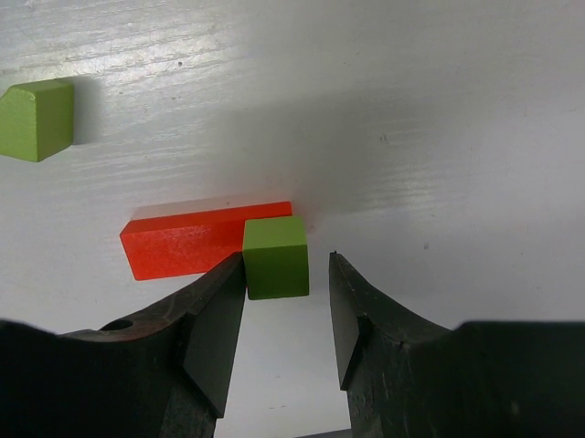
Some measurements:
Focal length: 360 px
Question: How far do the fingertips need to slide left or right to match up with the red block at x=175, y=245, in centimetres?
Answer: Should be 4.9 cm to the left.

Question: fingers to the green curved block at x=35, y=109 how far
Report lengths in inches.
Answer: Something like 4.1 in.

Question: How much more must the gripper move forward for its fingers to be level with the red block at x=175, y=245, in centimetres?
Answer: Approx. 1.0 cm.

